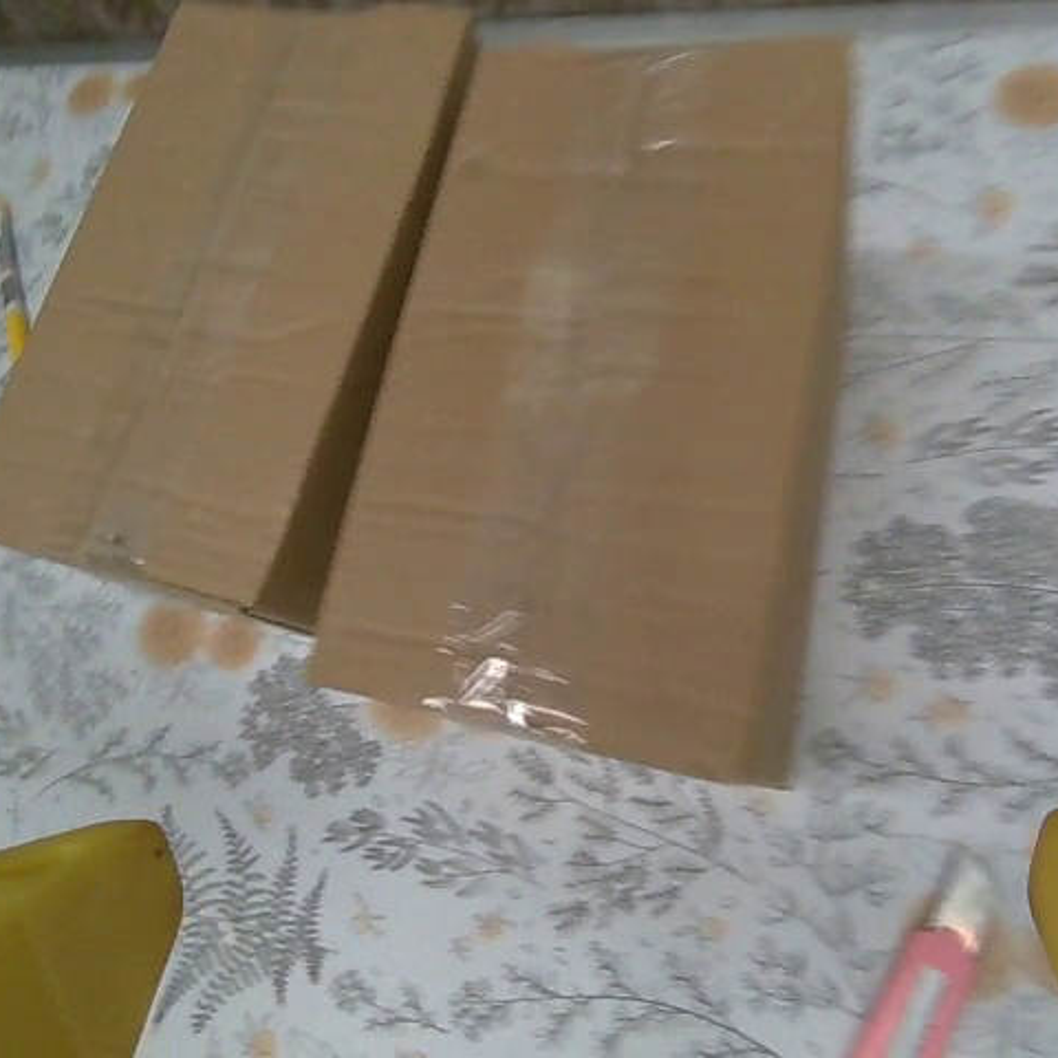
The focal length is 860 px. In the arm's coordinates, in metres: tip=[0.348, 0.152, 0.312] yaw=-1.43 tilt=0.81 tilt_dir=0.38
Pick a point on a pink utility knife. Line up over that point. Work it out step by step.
Pink utility knife: at (913, 1015)
Where the gripper would land: (767, 836)
Offset right in the image ≈ 0.051 m
Offset up in the image ≈ -0.067 m
Image right, in the arm's axes = (cos(yaw), sin(yaw)) = (cos(-1.43), sin(-1.43)) = (0.140, -0.990)
Image up, in the arm's axes = (-sin(yaw), cos(yaw)) = (0.990, 0.140)
Move = offset right * image right + offset up * image up = 0.051 * (0.140, -0.990) + (-0.067) * (0.990, 0.140) = (-0.059, -0.060) m
New position = tip + move = (0.348, 0.152) + (-0.059, -0.060) = (0.289, 0.092) m
Distance to move = sqrt((-0.059)^2 + (-0.060)^2) = 0.084 m
Lined up to begin with (within 0.02 m)? 0.084 >= 0.02, so no
